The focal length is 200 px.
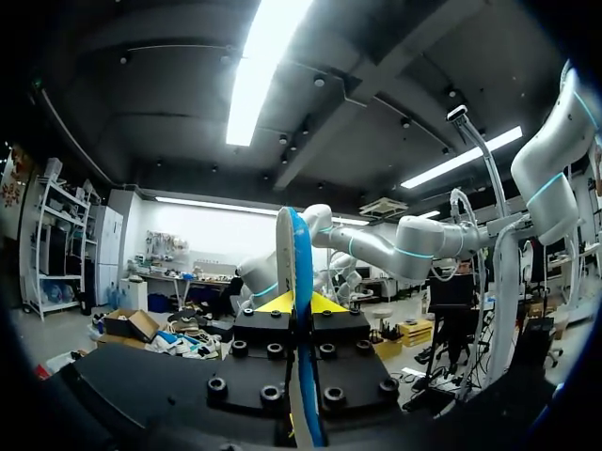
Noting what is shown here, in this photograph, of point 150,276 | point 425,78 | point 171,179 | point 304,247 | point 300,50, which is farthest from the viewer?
point 171,179

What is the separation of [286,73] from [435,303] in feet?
9.62

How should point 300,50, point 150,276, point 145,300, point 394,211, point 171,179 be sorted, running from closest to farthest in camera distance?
point 300,50
point 145,300
point 150,276
point 171,179
point 394,211

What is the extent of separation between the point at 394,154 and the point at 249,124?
3.16 metres

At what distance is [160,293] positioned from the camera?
3.41m

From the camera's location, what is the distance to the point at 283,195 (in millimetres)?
4976

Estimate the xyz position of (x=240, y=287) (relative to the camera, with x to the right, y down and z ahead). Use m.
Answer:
(-1.192, 1.276, 3.515)

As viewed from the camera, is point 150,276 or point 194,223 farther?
point 194,223

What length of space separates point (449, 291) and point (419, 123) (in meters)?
2.89

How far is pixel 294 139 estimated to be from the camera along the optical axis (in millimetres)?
3337

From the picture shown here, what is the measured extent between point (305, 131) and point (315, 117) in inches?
12.16

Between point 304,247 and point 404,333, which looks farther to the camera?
point 404,333

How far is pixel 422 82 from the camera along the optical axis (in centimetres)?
182.4

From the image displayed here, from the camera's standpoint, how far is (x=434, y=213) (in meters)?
4.87

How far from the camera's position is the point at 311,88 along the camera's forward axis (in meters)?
2.30

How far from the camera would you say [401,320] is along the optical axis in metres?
3.13

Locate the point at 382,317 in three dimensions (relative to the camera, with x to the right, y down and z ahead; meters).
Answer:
(1.175, 1.435, 2.524)

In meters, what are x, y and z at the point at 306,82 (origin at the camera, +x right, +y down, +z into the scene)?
(0.044, -1.839, 2.185)

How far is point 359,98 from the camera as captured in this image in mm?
1990

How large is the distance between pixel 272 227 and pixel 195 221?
197.6 cm

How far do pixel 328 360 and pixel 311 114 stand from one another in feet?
10.59

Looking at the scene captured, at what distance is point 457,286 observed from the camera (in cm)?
100.4

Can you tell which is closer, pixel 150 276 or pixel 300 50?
pixel 300 50
